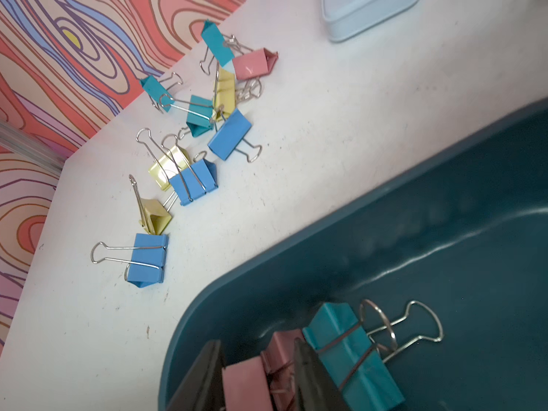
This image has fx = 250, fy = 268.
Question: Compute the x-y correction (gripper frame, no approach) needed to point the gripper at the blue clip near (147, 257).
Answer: Left 114 millimeters; down 66 millimeters.

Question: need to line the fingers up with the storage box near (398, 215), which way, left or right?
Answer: Right.

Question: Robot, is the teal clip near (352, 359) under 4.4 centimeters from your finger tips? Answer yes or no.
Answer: No.

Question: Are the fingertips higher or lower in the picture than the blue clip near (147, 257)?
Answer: Lower.

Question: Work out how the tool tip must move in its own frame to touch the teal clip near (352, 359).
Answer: Right 49 millimeters; down 28 millimeters; forward 18 millimeters.

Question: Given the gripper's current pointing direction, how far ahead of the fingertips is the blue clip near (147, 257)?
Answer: 154 millimeters.

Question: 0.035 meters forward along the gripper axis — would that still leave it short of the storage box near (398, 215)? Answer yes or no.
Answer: Yes.

